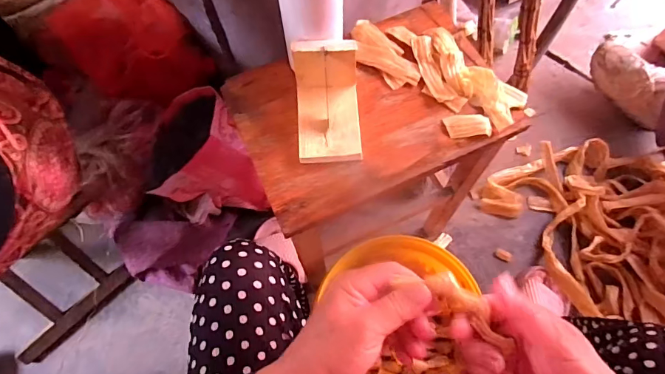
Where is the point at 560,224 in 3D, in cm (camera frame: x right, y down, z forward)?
(47.0, 7.7, 87.2)

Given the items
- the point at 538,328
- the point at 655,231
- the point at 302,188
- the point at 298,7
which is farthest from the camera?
the point at 655,231

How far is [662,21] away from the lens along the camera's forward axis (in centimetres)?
101.8

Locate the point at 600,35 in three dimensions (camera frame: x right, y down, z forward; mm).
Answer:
(668, -378, 1055)

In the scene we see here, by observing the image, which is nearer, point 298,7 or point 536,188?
point 298,7

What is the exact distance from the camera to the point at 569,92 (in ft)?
3.315

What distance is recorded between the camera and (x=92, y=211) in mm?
872

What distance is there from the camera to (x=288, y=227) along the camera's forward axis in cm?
48.5

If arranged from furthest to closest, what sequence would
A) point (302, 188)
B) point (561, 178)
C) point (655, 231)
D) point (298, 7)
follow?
point (561, 178) → point (655, 231) → point (302, 188) → point (298, 7)

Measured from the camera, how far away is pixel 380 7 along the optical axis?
0.653 m

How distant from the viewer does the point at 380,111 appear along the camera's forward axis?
0.546 m

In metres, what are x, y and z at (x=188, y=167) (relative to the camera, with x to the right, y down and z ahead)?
(-0.245, -0.033, 0.717)

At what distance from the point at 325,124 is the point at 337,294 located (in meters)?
0.258

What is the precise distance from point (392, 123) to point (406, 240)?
0.621 ft

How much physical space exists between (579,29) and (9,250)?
1284mm

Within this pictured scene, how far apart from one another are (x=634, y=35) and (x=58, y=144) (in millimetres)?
1278

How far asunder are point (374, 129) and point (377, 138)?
0.55 inches

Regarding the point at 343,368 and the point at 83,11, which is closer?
the point at 343,368

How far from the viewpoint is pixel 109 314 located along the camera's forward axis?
0.861 meters

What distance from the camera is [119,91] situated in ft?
3.042

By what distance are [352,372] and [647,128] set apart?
970mm

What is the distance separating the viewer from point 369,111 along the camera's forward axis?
21.42 inches

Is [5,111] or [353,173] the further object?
[5,111]
